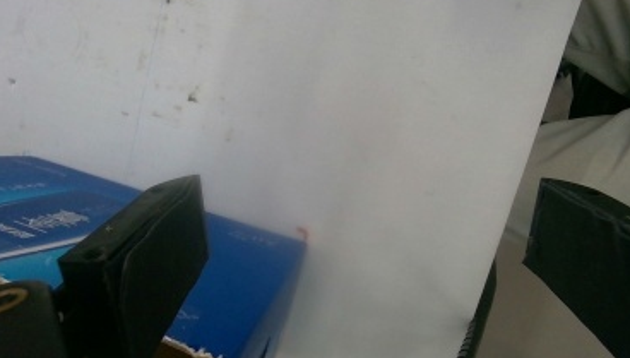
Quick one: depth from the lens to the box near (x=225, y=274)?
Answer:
Looks like 20.8 cm.
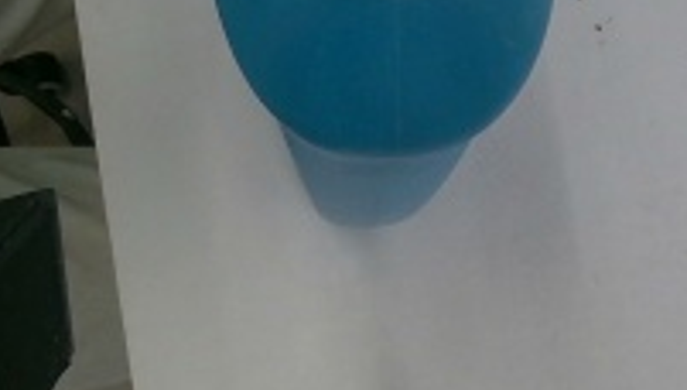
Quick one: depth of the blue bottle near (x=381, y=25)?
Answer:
Looks like 9.6 cm.
